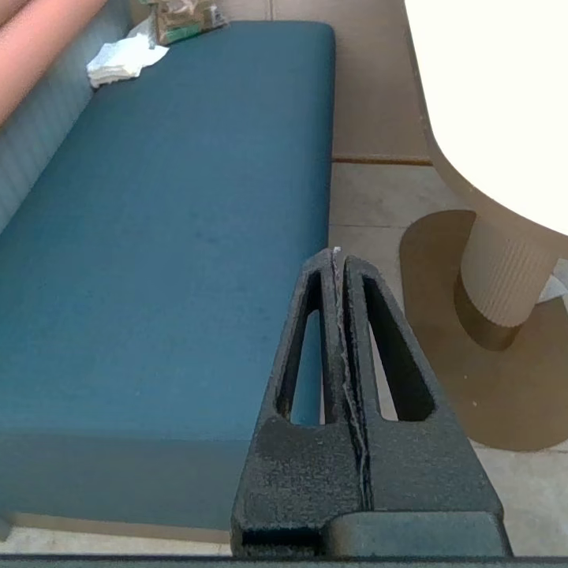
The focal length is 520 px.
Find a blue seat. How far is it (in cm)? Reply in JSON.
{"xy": [77, 397], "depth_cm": 59.3}
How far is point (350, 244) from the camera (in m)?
1.548
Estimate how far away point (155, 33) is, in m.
1.332
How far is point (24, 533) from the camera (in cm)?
91.6
